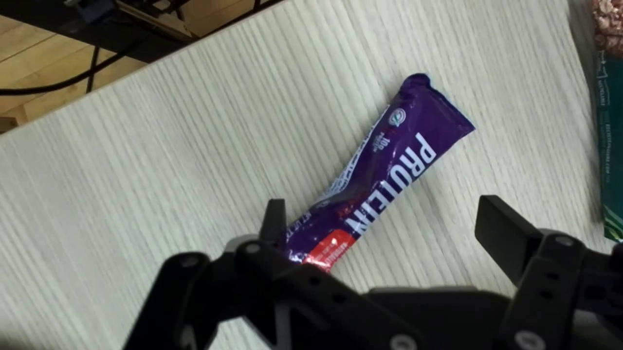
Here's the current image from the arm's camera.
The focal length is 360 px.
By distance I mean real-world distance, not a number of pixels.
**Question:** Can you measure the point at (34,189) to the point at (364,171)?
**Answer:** roughly 0.189 m

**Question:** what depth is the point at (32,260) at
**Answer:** roughly 0.211 m

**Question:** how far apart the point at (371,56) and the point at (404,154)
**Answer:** roughly 0.059 m

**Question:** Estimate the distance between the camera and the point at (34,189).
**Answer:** roughly 0.205 m

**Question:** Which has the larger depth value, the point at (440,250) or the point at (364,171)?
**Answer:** the point at (440,250)

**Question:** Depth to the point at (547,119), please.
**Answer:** roughly 0.194 m

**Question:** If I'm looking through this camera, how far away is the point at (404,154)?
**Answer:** roughly 0.169 m

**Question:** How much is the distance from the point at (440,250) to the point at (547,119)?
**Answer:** roughly 0.092 m

